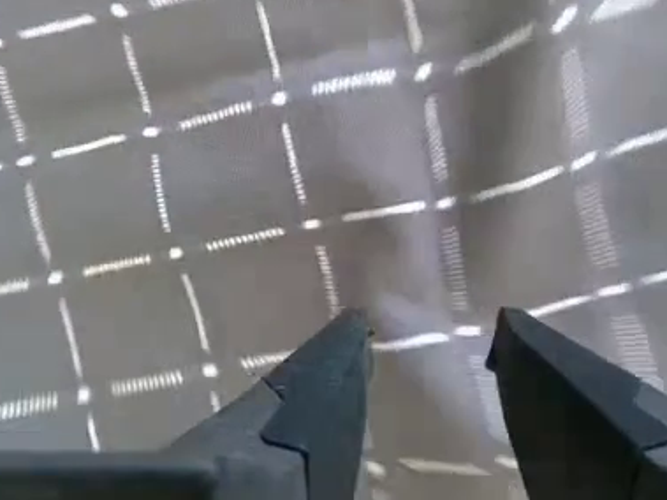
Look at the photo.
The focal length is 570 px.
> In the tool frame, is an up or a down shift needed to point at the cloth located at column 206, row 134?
up
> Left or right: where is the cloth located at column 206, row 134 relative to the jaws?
left
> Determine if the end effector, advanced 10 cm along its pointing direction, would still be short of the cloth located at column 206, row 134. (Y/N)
N
